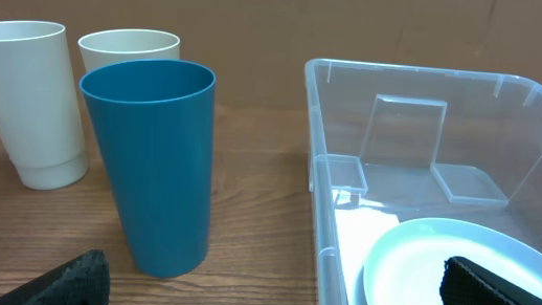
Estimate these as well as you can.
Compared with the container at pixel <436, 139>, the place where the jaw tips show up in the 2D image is lower.
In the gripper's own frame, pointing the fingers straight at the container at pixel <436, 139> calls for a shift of 21 centimeters right and 12 centimeters down.
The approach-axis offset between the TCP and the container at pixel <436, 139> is 35 centimeters.
